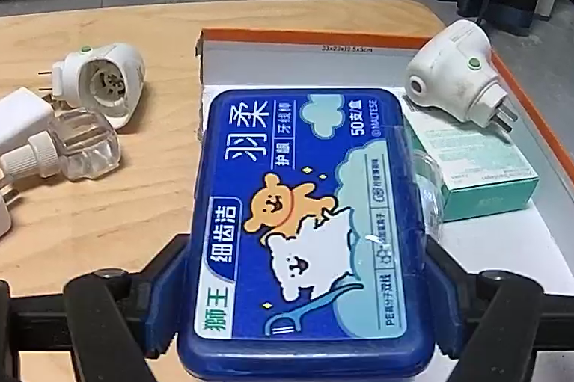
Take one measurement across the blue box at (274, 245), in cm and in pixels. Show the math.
Actual size ~ 5.6 cm
Opposite edges: (189, 246), (424, 244)
Size in the image = sqrt((424 - 189)**2 + (246 - 244)**2) = 235 px
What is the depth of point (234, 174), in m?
0.144
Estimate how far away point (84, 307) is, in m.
0.088
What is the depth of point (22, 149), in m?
0.311
